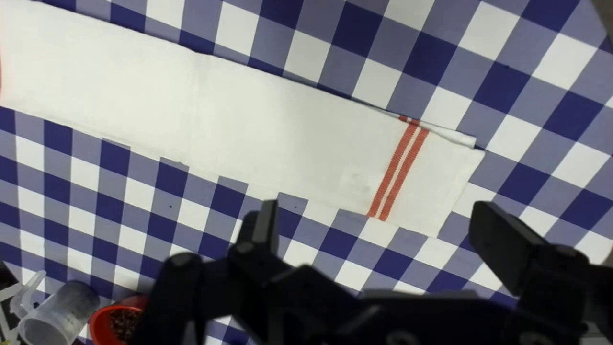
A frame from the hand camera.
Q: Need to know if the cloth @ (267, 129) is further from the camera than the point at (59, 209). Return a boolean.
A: false
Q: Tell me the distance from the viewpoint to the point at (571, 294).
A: 9.0cm
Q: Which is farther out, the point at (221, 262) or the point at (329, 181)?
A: the point at (329, 181)
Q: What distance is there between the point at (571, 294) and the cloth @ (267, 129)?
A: 37.1cm
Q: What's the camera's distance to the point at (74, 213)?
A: 53.9cm
